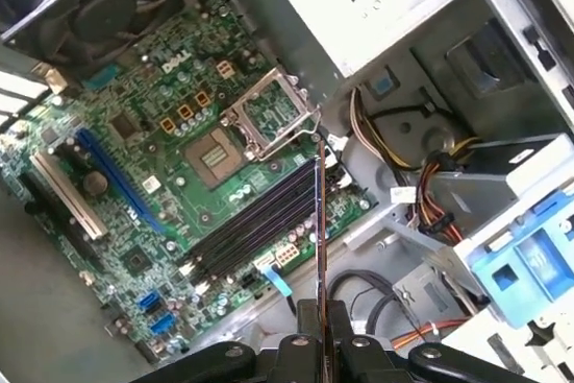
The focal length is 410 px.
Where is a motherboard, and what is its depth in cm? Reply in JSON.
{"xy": [165, 175], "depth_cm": 35.5}
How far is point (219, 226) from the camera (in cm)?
35.4
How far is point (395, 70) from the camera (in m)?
0.363
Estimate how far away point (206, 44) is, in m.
0.347
